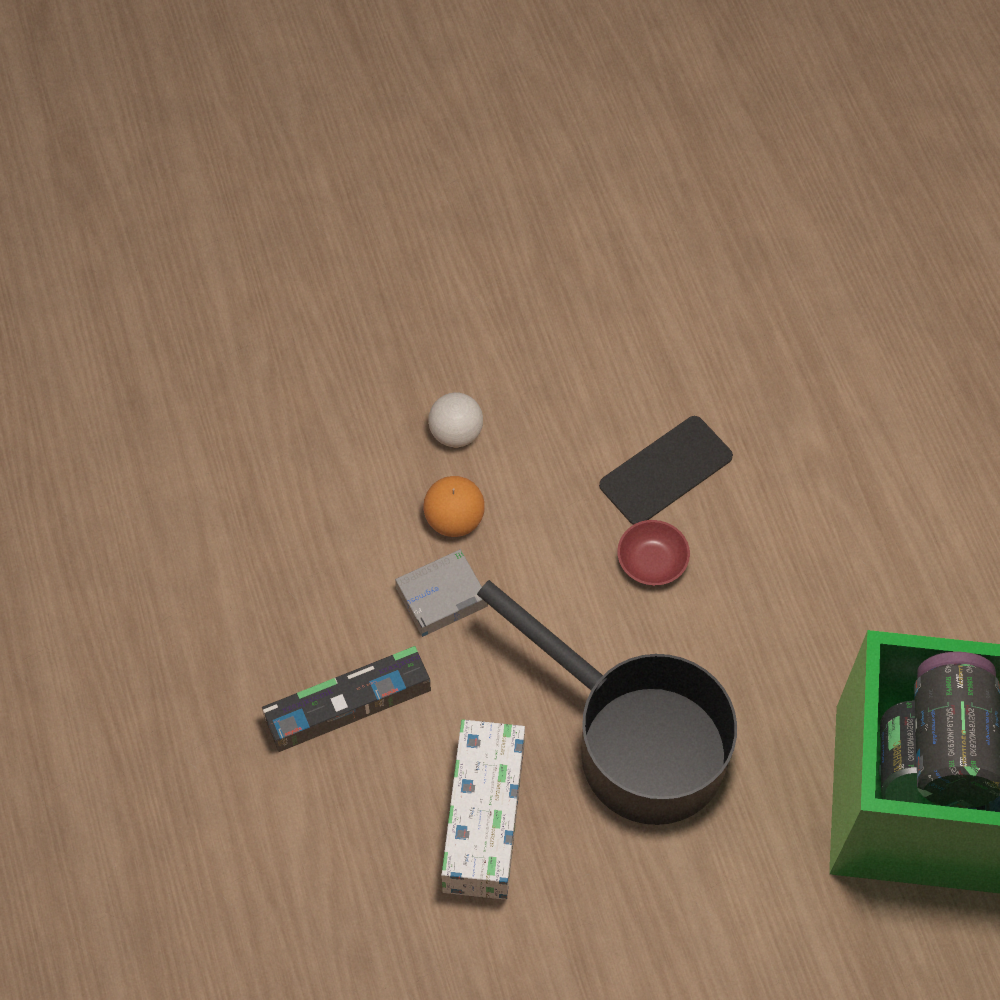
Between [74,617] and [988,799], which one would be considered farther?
[74,617]

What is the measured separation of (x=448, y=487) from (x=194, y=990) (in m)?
0.640

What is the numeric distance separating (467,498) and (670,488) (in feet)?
0.835

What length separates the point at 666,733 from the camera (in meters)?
2.366

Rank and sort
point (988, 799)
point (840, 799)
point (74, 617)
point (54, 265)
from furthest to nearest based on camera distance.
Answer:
point (54, 265)
point (74, 617)
point (840, 799)
point (988, 799)

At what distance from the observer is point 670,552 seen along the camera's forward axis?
8.105 ft

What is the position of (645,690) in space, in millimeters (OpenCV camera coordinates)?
(168, 220, 2390)

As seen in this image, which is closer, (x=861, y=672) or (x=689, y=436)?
(x=861, y=672)

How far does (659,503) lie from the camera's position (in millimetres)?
2496

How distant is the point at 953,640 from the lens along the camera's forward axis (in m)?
2.186

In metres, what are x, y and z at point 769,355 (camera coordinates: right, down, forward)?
(0.338, -0.181, 2.602)

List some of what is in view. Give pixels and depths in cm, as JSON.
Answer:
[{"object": "phone", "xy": [665, 470], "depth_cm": 251.7}, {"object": "pot", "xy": [643, 726], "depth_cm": 237.0}]

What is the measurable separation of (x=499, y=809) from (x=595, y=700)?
0.556 ft

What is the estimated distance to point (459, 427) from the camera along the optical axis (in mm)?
2488

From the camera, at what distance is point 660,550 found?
97.33 inches

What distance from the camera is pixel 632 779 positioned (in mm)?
2341

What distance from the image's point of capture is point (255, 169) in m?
2.729

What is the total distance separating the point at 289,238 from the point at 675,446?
1.892ft
